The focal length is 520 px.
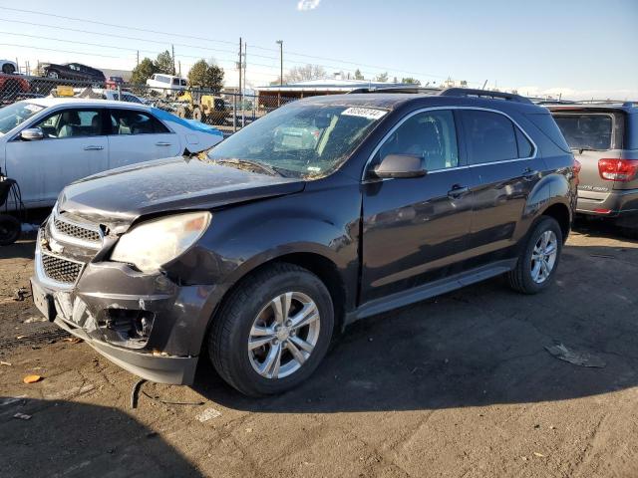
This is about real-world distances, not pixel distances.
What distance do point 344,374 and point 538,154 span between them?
9.99ft

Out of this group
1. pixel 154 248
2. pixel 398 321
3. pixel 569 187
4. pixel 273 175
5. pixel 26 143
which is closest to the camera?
pixel 154 248

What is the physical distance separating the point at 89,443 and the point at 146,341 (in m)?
0.59

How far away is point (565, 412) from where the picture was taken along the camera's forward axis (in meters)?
3.25

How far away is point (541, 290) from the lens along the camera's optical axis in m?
5.41

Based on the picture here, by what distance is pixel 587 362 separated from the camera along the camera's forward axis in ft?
13.0

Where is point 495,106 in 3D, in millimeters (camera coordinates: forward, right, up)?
(4789, 1622, 1220)

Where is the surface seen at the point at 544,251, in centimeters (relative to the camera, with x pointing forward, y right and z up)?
(536, 232, -13)

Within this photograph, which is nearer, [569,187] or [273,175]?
[273,175]

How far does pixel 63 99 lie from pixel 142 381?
18.9 ft

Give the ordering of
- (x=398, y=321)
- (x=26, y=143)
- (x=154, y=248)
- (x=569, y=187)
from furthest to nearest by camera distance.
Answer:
(x=26, y=143) > (x=569, y=187) > (x=398, y=321) > (x=154, y=248)

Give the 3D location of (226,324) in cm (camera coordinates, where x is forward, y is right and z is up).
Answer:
(292, -51, -48)

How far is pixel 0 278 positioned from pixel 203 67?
53.7 m

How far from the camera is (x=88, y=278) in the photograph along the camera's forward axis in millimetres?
2855

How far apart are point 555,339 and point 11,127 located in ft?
22.5

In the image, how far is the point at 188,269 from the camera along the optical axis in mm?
2766

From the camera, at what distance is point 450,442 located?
9.51 feet

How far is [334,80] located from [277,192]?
51.2 m

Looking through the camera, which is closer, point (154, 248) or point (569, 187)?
point (154, 248)

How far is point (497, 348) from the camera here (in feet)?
13.4

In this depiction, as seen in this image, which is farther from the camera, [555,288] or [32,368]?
[555,288]

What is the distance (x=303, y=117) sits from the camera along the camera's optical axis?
426cm

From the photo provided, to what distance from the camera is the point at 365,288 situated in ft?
11.9
